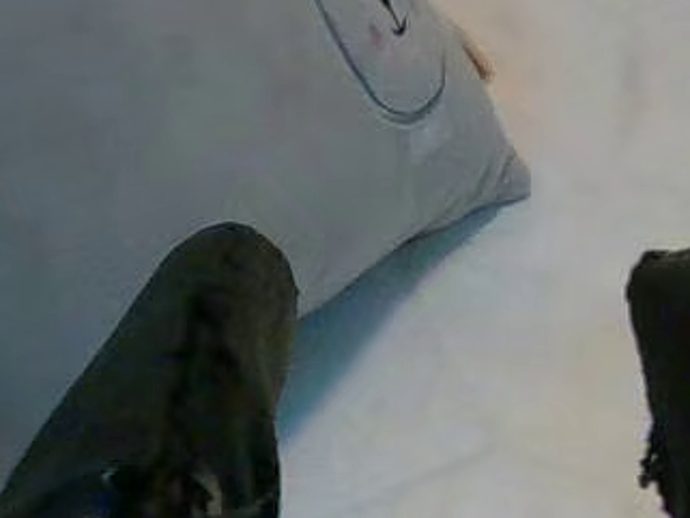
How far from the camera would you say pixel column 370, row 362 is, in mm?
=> approximately 284 millimetres
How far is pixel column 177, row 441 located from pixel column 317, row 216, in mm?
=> approximately 205 millimetres
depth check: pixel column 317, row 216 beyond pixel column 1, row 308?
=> yes
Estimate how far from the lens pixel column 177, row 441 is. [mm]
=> approximately 67 millimetres
